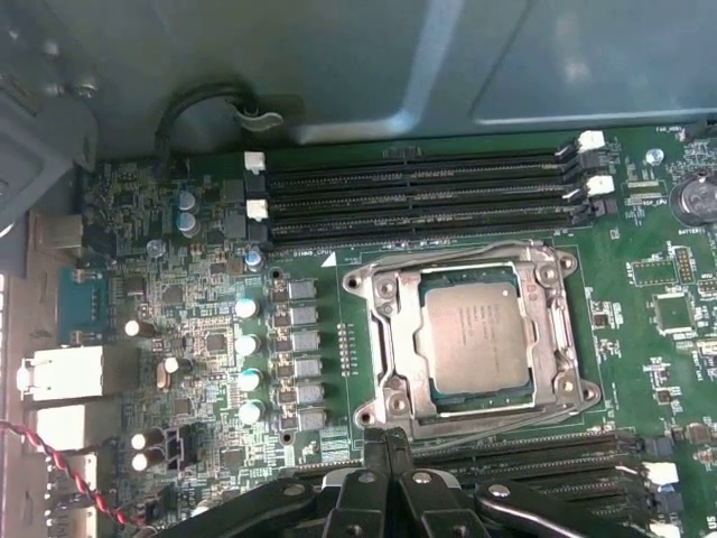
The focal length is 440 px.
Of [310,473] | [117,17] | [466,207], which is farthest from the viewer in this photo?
[466,207]

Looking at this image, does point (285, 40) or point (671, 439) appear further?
point (671, 439)

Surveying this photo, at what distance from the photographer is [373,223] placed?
0.631ft

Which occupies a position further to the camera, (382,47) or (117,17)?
(382,47)

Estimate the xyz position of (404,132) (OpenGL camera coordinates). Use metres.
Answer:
(0.021, 0.064, -0.200)

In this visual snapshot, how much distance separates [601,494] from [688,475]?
0.042 meters

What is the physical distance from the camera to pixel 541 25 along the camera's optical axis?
13.8cm

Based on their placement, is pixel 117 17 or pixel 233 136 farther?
pixel 233 136

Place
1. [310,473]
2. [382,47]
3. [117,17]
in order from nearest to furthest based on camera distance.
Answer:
[117,17]
[382,47]
[310,473]

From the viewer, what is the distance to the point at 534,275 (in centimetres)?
18.8

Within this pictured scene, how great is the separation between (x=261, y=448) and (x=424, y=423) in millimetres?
65

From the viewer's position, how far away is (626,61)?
0.529ft

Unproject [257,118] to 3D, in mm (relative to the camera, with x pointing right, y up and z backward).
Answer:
(-40, 61, -173)

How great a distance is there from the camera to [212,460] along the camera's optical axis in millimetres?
174

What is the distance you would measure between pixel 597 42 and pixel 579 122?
5.7 cm

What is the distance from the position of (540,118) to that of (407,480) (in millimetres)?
166

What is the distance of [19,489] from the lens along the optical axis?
142 millimetres

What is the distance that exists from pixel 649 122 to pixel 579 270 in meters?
0.083

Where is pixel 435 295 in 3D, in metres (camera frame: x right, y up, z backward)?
(0.031, -0.008, -0.181)

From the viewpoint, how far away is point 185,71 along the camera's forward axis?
0.480 ft

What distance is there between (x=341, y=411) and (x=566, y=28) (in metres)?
0.158

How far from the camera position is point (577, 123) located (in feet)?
0.665

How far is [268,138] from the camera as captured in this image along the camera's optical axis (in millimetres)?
193
